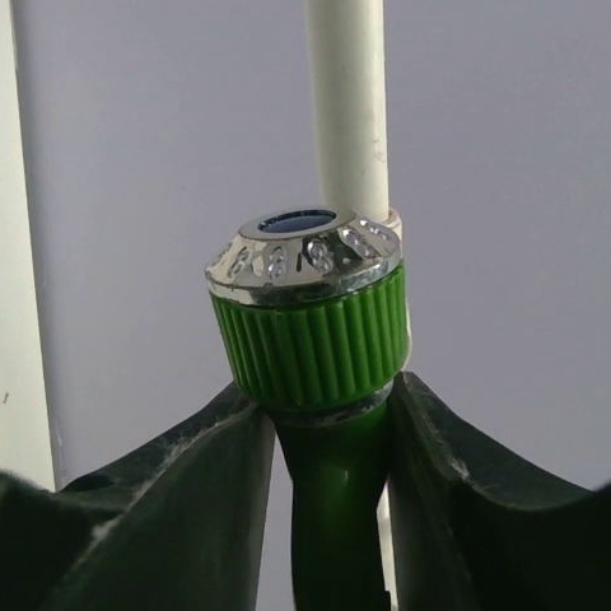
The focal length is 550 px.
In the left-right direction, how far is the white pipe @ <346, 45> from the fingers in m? 0.005 m right, roughly.
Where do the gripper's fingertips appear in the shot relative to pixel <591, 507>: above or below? The gripper's fingertips appear above pixel <591, 507> in the shot.
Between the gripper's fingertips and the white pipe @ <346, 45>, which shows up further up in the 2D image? The white pipe @ <346, 45> is further up in the 2D image.
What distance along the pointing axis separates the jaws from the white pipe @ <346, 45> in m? 0.083 m along the approach axis.
